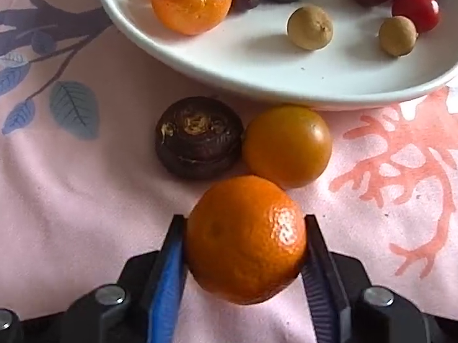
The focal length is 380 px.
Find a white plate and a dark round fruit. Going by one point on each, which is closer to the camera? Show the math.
White plate: at (247, 57), depth ≈ 20.8 cm
Dark round fruit: at (199, 135), depth ≈ 16.1 cm
Depths: 16.1 < 20.8
Closer: dark round fruit
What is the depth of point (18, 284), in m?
0.130
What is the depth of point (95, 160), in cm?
17.0
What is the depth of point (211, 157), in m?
0.158
